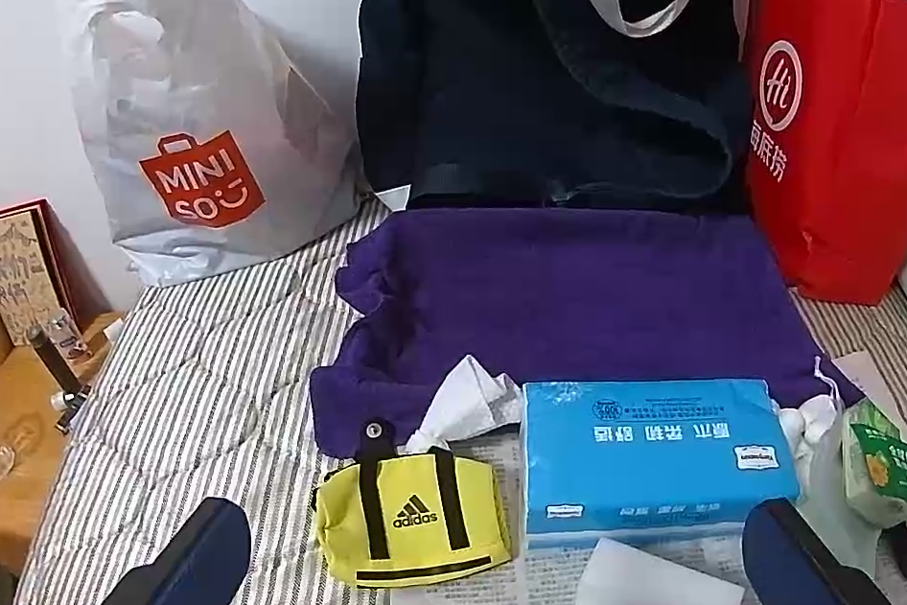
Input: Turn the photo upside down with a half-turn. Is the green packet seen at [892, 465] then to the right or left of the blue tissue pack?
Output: Left
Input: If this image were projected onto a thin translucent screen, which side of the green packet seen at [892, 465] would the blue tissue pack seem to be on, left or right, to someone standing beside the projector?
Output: Left
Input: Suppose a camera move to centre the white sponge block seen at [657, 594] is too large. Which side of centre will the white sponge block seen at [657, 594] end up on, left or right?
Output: Left
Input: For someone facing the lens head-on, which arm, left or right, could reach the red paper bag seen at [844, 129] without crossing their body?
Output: Left
